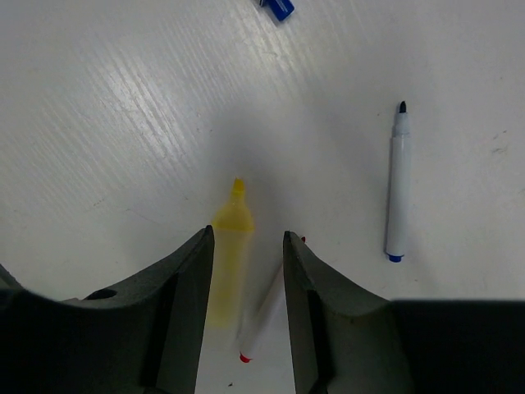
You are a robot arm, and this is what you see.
Operator: Is the separation between the yellow marker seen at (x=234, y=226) and the tool tip below 0.06 m? Write 1 for yes and 0 for no.
Robot: 1
